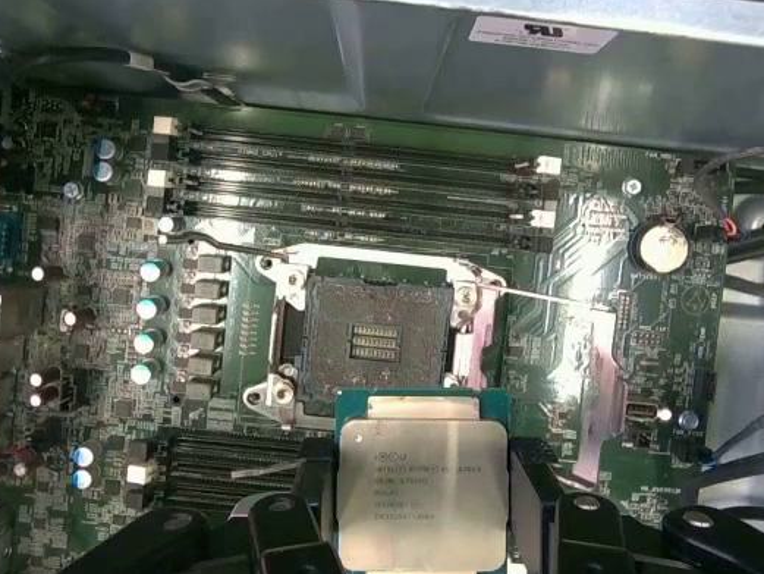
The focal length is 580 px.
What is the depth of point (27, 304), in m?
0.228
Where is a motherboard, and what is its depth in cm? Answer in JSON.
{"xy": [585, 360], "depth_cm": 24.3}
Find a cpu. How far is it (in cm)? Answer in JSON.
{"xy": [421, 477], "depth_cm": 14.2}
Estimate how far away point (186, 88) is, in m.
0.221
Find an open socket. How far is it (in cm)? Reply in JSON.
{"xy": [373, 345], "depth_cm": 23.9}
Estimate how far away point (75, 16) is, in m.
0.159
